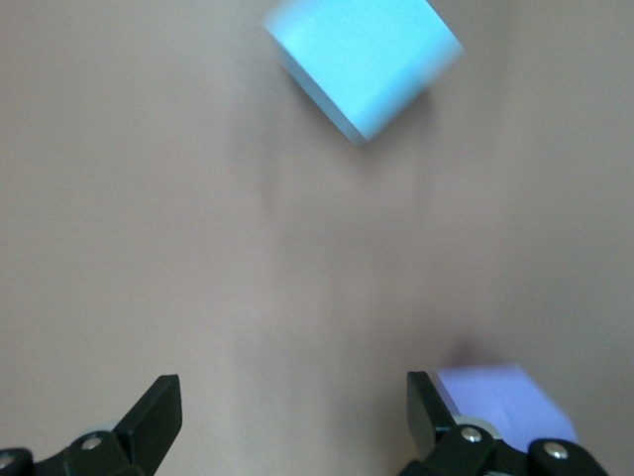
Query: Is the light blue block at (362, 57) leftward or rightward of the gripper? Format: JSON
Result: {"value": "right"}
